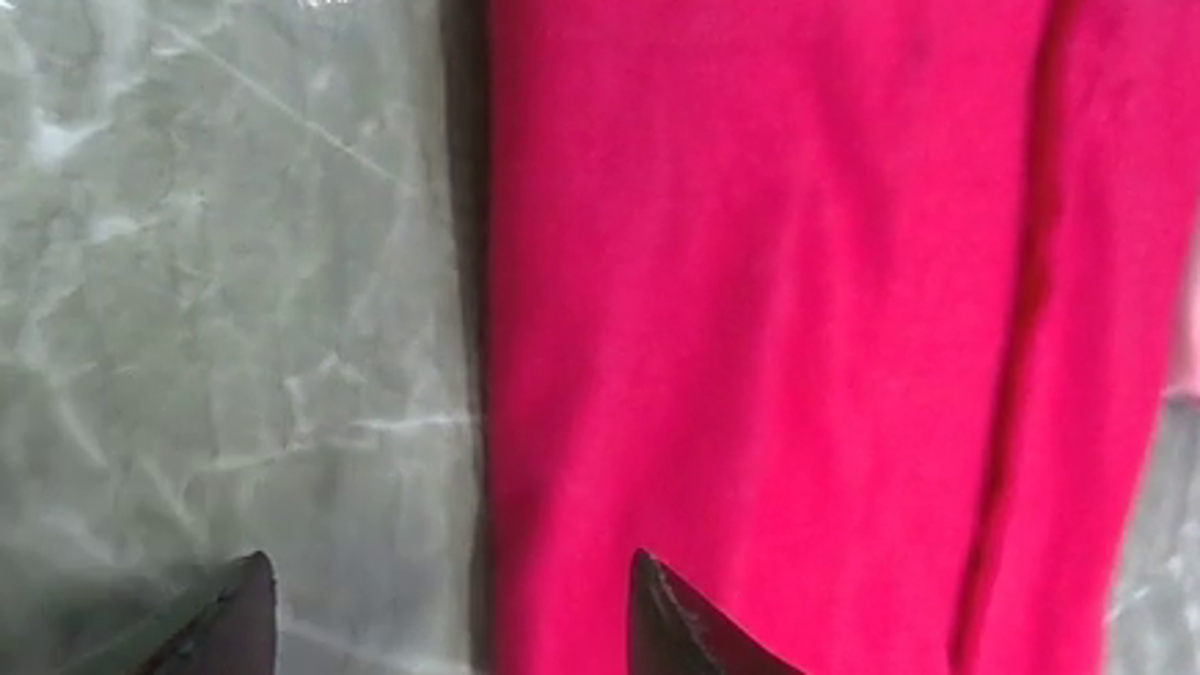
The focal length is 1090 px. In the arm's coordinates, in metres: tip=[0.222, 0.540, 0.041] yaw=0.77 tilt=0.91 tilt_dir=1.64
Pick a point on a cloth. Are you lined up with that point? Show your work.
Cloth: at (851, 166)
Spot straight below the gripper: (356, 544)
Gap right in the picture ~ 0.114 m
Gap up in the picture ~ 0.058 m
Picture right, in the arm's axes = (cos(yaw), sin(yaw)) = (cos(0.77), sin(0.77)) = (0.718, 0.696)
Picture up, in the arm's axes = (-sin(yaw), cos(yaw)) = (-0.696, 0.718)
Move = gap right * picture right + gap up * picture up = 0.114 * (0.718, 0.696) + 0.058 * (-0.696, 0.718) = (0.041, 0.121) m
New position = tip + move = (0.222, 0.540) + (0.041, 0.121) = (0.263, 0.661) m
Length of the move = sqrt(0.041**2 + 0.121**2) = 0.128 m
Lined up (within 0.02 m)? 0.128 >= 0.02, so no
